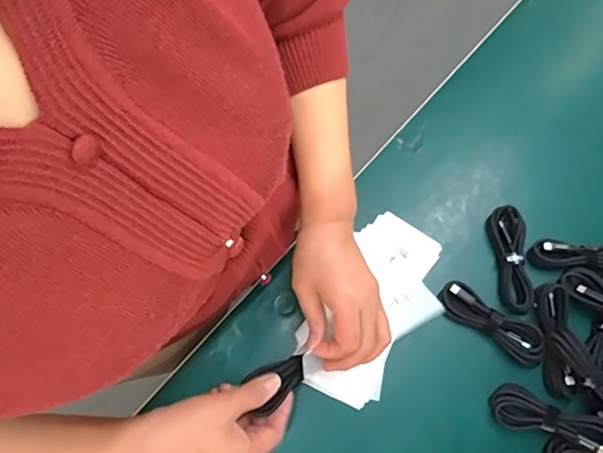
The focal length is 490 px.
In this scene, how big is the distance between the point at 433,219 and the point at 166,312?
1.233 feet

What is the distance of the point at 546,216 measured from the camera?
23.26 inches

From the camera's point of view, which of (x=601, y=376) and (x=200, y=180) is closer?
(x=200, y=180)

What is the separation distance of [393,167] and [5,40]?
45.8 cm

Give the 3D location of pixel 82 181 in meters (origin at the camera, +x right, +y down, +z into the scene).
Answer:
(-0.086, -0.018, 0.192)

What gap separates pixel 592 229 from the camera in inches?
22.63

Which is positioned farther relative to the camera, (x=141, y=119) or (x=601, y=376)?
(x=601, y=376)

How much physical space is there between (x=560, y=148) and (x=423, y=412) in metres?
0.36

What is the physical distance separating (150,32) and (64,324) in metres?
0.12

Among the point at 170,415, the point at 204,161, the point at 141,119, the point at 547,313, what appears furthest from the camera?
the point at 547,313

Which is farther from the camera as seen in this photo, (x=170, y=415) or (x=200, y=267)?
(x=170, y=415)

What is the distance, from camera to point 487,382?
499 millimetres

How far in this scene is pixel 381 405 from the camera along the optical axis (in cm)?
48.5

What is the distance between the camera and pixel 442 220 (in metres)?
0.55

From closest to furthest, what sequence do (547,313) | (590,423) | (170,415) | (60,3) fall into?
(60,3)
(170,415)
(590,423)
(547,313)

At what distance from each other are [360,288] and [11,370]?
0.858 ft

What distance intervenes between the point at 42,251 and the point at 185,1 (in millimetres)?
113

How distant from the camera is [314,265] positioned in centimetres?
40.6

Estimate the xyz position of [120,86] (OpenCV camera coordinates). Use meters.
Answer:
(-0.070, -0.054, 0.189)

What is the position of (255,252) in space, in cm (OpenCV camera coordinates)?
(-3.8, 2.2, 40.3)

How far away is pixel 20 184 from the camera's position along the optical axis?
0.18m

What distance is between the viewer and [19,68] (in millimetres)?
168

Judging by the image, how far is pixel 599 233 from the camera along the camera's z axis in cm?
57.5
